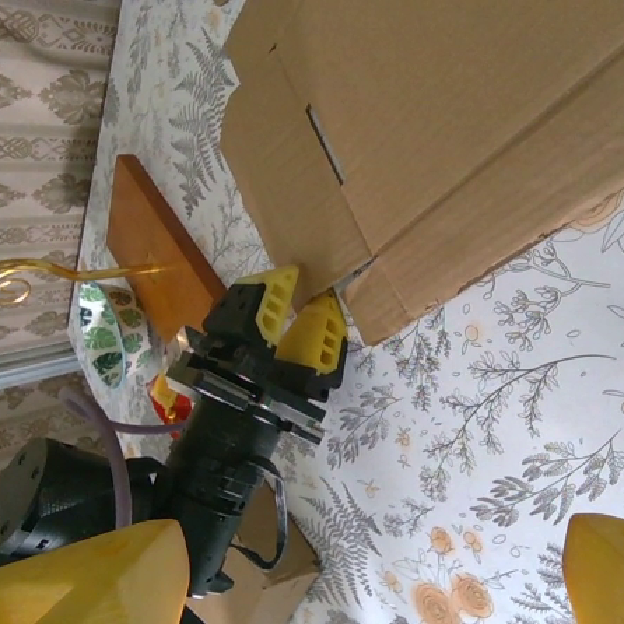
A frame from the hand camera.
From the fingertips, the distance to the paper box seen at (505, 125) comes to 22cm.
